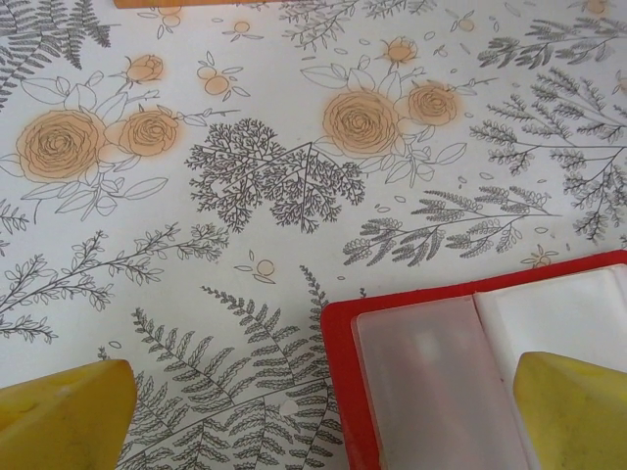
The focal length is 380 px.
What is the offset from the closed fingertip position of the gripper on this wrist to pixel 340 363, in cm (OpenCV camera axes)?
(0.7, 1.6, 5.5)

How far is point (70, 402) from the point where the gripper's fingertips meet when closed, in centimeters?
5.4

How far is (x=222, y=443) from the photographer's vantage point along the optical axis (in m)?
0.14

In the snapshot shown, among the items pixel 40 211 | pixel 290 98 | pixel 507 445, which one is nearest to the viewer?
pixel 507 445

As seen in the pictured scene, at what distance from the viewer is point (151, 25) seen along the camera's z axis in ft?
0.69

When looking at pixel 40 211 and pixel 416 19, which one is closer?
pixel 40 211

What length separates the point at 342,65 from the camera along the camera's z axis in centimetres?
21.0

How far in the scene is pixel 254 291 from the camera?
0.542ft

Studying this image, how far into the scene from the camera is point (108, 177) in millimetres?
178

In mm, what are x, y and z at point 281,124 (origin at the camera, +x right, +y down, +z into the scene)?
(-18, -56, 194)

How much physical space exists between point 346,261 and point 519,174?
103mm

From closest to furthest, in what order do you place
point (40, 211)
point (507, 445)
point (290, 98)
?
1. point (507, 445)
2. point (40, 211)
3. point (290, 98)

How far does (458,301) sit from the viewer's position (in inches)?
6.43

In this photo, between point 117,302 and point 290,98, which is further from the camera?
point 290,98

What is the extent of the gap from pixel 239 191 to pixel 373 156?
0.07 meters

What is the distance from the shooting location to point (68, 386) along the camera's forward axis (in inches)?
3.01

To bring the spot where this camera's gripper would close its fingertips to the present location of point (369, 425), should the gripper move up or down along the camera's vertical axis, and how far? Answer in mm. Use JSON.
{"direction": "down", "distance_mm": 37}

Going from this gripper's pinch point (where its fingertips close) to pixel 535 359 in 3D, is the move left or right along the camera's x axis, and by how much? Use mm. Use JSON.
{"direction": "right", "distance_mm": 48}

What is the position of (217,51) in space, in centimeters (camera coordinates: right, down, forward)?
(-5.4, -10.1, 20.7)

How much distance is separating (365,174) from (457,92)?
7.5cm

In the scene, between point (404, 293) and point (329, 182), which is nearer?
point (404, 293)

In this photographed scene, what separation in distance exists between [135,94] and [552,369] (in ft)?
0.69

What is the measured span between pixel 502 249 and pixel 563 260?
0.03 m

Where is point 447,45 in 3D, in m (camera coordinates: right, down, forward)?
(0.076, -0.110, 0.220)

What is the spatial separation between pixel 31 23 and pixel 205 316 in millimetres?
189

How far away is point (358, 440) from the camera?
0.457 feet

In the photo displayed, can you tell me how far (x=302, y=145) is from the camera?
0.626 ft
